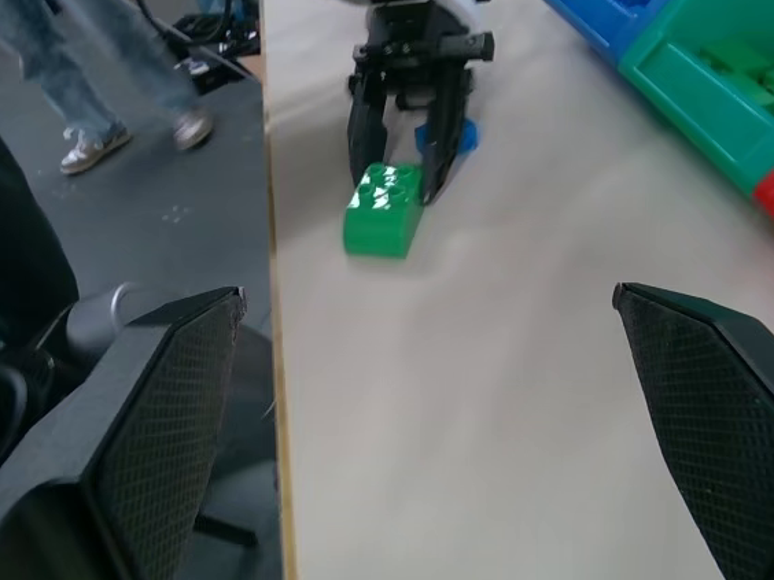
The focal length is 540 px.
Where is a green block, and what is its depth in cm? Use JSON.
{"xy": [384, 210], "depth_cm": 26.1}
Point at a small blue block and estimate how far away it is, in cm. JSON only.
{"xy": [471, 132], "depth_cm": 30.6}
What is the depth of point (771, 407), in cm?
6.3
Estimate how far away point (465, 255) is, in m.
0.261
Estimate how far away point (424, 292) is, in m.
0.249
